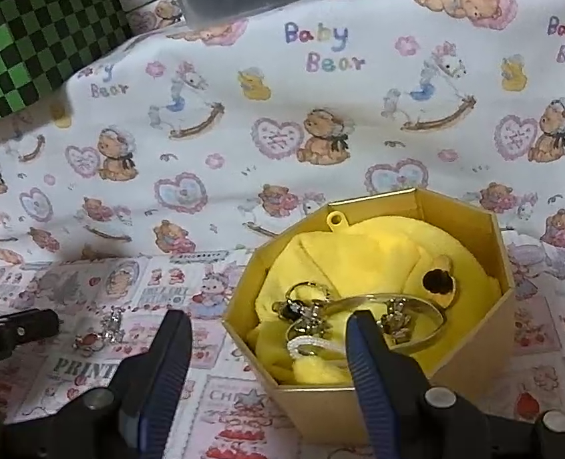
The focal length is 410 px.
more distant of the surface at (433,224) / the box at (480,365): the surface at (433,224)
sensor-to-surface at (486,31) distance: 16cm
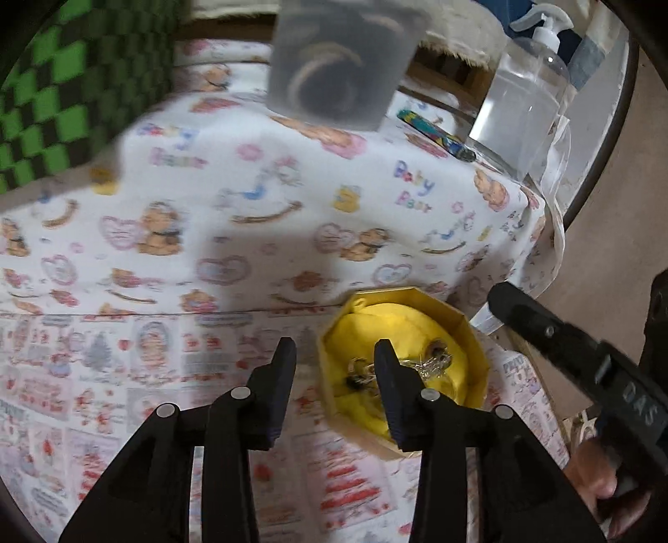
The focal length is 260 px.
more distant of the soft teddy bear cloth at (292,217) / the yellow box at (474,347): the yellow box
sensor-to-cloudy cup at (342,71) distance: 10cm
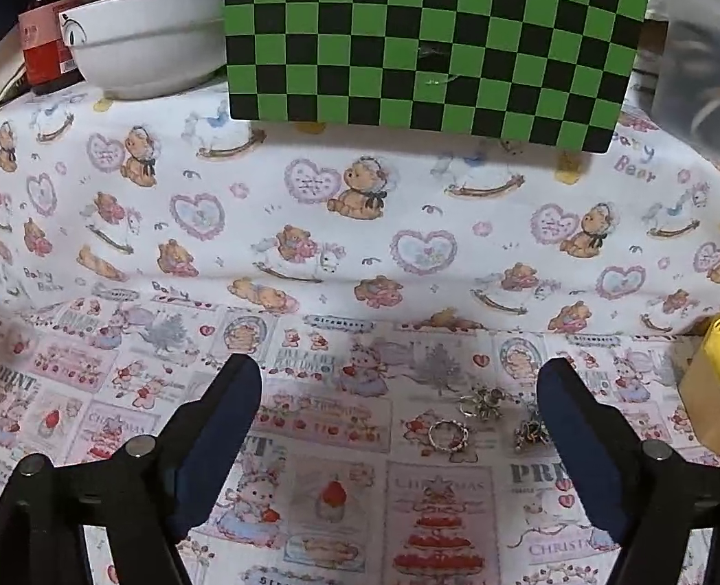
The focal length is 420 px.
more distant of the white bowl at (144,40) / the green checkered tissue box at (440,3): the white bowl
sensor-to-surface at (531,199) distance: 20cm
